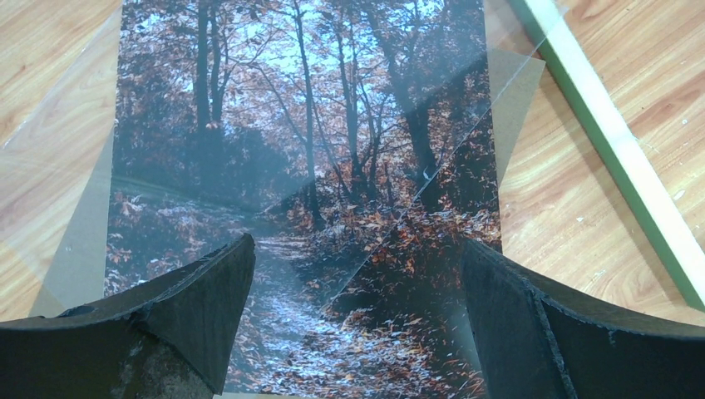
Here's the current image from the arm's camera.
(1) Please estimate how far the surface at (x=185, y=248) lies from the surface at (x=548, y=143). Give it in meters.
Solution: 0.283 m
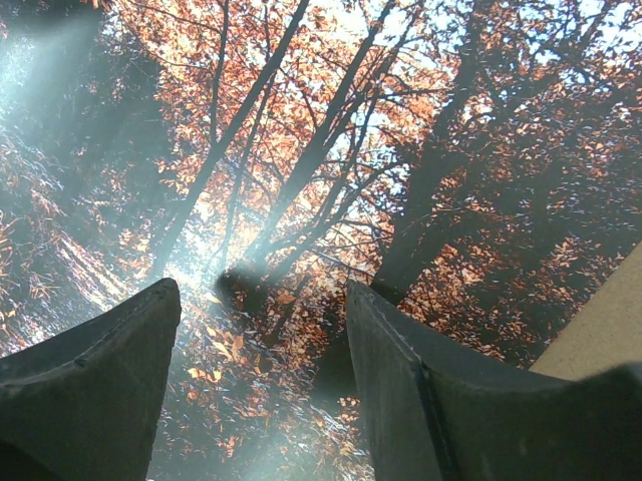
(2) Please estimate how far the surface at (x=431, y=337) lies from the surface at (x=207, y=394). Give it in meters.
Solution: 0.105 m
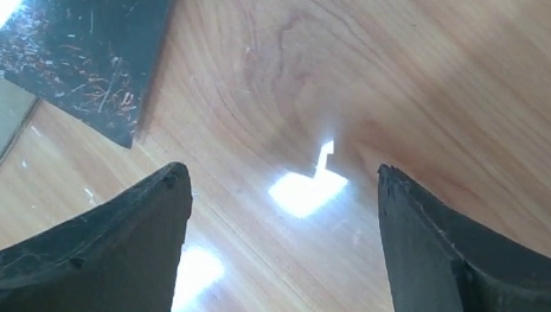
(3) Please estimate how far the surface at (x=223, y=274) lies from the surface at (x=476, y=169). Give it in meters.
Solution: 0.105 m
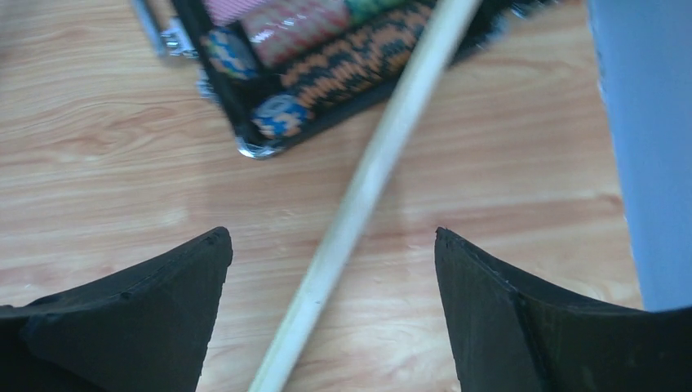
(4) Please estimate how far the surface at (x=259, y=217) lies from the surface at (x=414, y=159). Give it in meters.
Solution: 0.129 m
